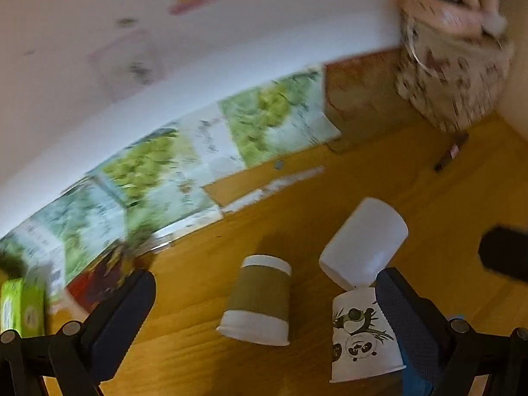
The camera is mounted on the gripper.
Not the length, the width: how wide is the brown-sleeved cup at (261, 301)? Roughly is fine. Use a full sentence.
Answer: The span of the brown-sleeved cup at (261, 301) from edge to edge is 57 millimetres.
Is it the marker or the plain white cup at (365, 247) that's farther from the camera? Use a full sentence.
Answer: Comparing how far the marker and the plain white cup at (365, 247) are from the camera, the farther is the marker.
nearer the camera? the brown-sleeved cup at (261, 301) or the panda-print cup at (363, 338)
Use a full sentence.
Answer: Comparing the brown-sleeved cup at (261, 301) and the panda-print cup at (363, 338), the smaller distance from the camera belongs to the panda-print cup.
